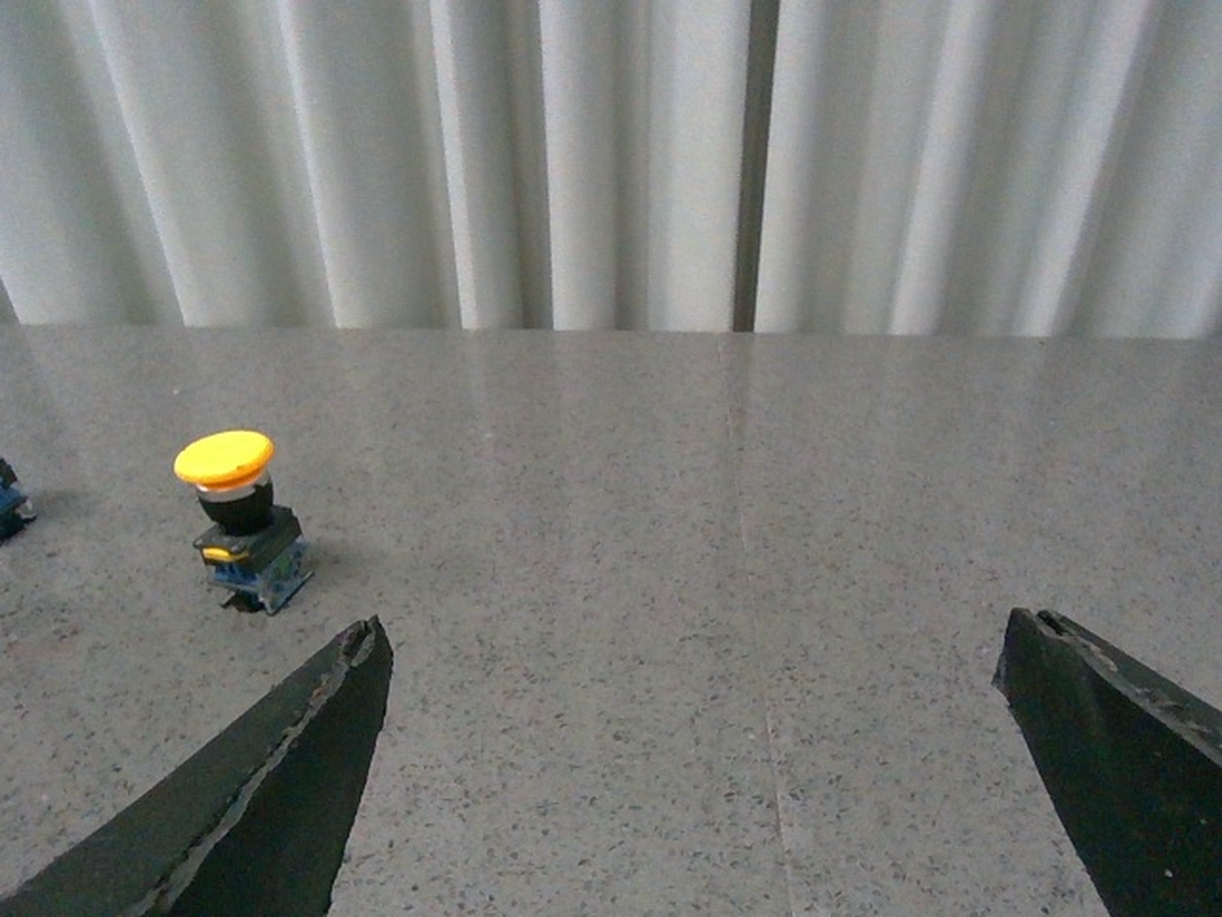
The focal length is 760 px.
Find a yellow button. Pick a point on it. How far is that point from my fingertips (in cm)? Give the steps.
Where the fingertips would meet: at (672, 638), depth ≈ 10.0 cm
Yellow button: at (222, 459), depth ≈ 31.1 cm
Forward = object depth - fingertip depth = 31.1 - 10.0 = 21.1 cm
Right of the fingertips ≈ -16.8 cm
Down from the fingertips ≈ -2.6 cm
Total distance = √(forward² + right² + down²) = √(21.1² + (-16.8)² + (-2.6)²) = 27.1 cm
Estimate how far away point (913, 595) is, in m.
0.349
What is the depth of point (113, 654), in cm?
31.8
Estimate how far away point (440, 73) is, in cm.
57.4
